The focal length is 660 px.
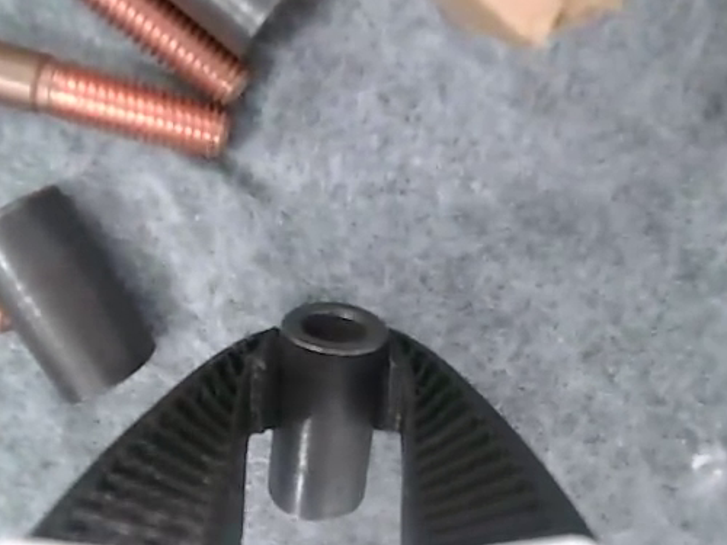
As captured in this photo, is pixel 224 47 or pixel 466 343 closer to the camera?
pixel 224 47

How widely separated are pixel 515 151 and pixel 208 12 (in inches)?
2.36

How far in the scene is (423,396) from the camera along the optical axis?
10.9 centimetres

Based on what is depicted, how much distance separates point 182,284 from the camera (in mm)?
127

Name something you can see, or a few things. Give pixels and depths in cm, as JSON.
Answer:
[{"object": "sleeve", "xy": [323, 422], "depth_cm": 11.4}]

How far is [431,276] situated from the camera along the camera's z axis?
0.130 meters

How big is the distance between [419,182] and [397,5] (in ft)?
0.104

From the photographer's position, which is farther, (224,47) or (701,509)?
(701,509)

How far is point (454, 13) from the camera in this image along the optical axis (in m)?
0.105

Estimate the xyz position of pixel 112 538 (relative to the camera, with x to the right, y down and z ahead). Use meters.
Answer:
(-0.029, 0.031, 0.078)

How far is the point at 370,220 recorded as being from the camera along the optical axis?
0.125m

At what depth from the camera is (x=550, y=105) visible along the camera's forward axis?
120 mm

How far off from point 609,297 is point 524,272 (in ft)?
0.060

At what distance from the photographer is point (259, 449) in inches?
5.34

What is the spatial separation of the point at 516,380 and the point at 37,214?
0.316 feet

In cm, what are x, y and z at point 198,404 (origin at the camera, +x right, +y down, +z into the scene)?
(-2.5, 2.0, 10.2)

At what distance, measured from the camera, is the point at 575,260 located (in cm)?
13.1

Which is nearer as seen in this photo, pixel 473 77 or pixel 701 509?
pixel 473 77
